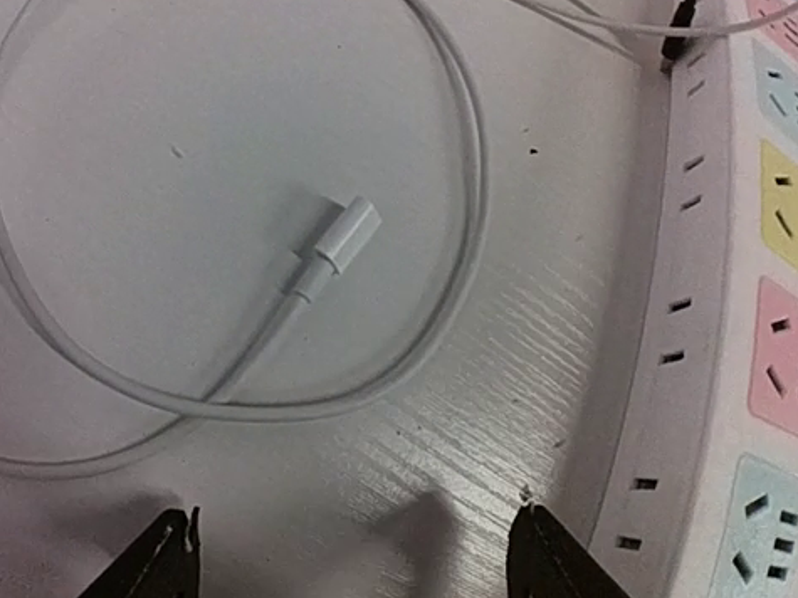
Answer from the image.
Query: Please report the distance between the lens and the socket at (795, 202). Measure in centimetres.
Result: Somewhere near 12.1cm.
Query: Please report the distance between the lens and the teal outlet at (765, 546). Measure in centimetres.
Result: Somewhere near 8.9cm.
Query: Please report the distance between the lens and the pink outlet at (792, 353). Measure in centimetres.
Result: Somewhere near 10.5cm.
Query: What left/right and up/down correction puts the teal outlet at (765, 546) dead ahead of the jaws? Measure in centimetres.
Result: Move 8.8cm right and 0.8cm down to align with the teal outlet at (765, 546).
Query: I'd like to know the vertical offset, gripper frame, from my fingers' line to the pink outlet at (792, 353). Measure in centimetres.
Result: Target offset 2.0cm up.
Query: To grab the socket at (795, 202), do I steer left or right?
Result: Right, judging by the image.
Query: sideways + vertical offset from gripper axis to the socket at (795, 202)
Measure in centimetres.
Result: To line the gripper up with the socket at (795, 202) in its own frame, it should move 11.7cm right and 4.7cm up.
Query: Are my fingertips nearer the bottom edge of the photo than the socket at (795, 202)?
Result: Yes.
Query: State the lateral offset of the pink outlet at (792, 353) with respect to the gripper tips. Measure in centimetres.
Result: 10.2cm right, approximately.
